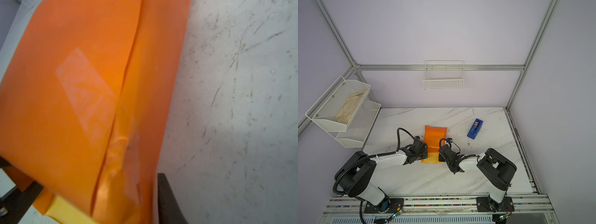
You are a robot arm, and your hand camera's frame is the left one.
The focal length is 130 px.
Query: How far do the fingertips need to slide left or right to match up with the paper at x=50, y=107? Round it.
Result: 6 cm to the left to line up with the paper at x=50, y=107.
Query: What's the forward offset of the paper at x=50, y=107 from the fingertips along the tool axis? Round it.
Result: It's 1 cm.
